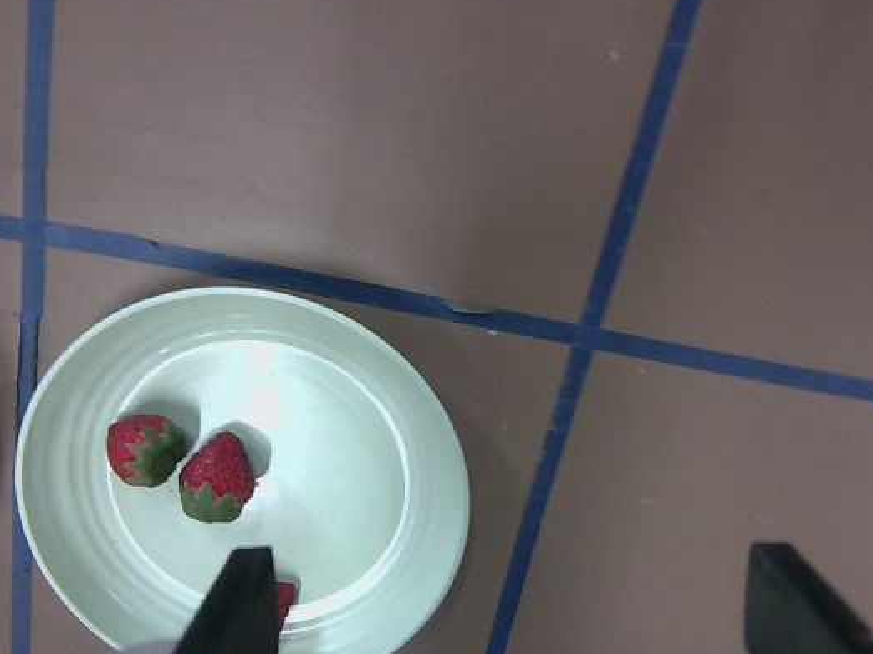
- the strawberry at (x=144, y=444) separation from fingertips: 0.22 m
